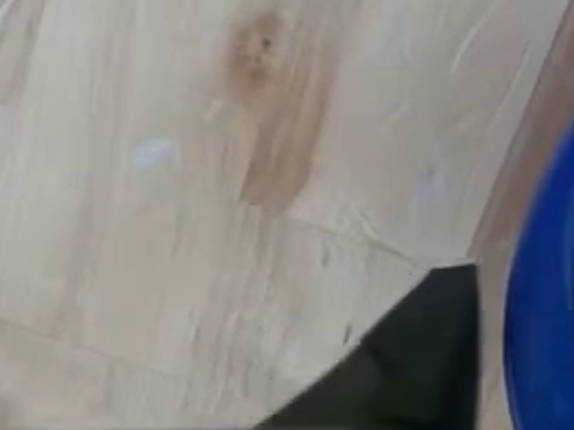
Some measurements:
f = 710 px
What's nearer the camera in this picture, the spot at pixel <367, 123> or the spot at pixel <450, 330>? The spot at pixel <450, 330> is the nearer one.
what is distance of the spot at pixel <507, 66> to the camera 135 mm.
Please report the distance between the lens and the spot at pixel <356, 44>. Somewhere near 141 mm.
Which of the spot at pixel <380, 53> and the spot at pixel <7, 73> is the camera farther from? I think the spot at pixel <7, 73>.
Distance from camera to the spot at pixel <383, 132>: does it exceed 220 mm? Nope
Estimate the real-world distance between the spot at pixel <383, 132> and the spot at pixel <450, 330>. approx 75 mm
